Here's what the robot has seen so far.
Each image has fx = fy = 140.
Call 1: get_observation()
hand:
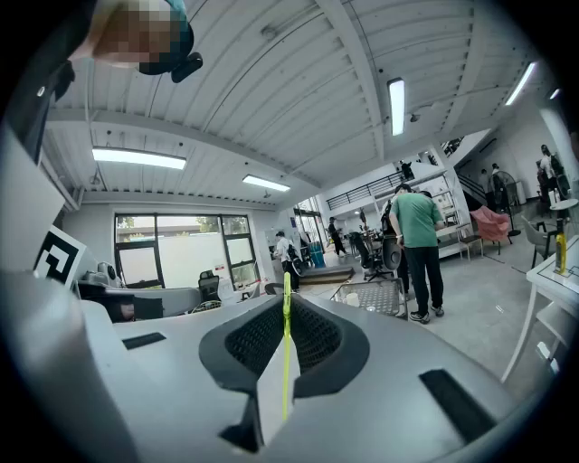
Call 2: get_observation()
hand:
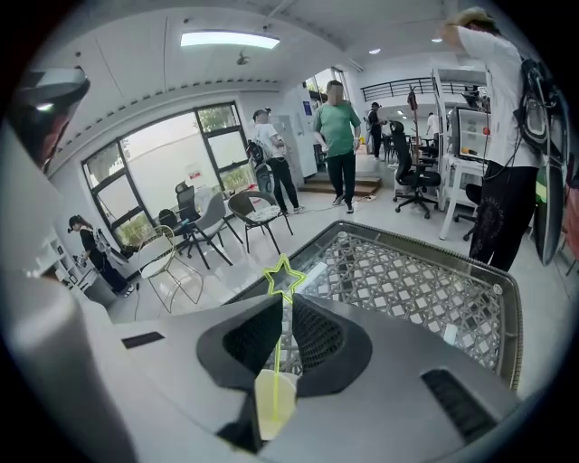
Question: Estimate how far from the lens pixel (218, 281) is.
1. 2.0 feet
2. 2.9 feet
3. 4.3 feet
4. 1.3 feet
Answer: 3.

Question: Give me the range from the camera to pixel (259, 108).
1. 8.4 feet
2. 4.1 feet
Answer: 1.

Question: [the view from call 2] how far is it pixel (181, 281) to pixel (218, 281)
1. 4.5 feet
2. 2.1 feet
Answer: 2.

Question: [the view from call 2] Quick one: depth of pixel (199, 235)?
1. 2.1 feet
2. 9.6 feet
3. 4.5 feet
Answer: 3.

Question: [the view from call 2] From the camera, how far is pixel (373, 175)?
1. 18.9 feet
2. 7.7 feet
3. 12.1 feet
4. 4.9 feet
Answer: 2.

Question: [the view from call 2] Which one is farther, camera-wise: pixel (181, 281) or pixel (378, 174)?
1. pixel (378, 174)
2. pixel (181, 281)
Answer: 1.

